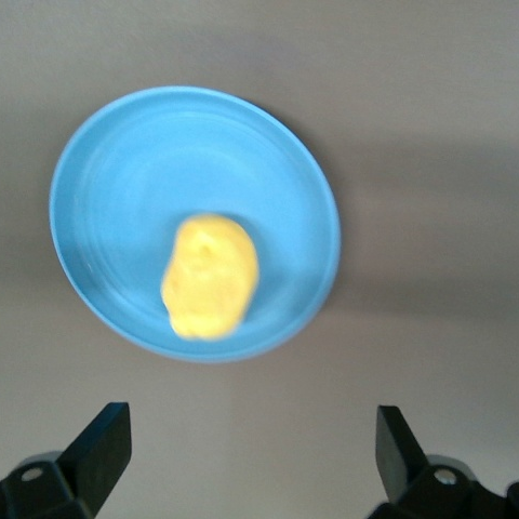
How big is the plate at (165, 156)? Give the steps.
Real span ≈ 20.0 cm
Edge pixels: (89, 118), (300, 329)
Apparent span = √((300 − 89)² + (329 − 118)²) = 298 px
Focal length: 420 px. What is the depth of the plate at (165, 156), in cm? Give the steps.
Distance = focal length × real span / apparent span = 420 × 20.0 / 298 = 28.2 cm
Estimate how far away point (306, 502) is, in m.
0.415
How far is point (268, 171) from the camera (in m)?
0.276
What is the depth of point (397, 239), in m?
0.303
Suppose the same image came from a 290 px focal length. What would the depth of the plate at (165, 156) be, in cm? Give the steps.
Distance = focal length × real span / apparent span = 290 × 20.0 / 298 = 19.5 cm
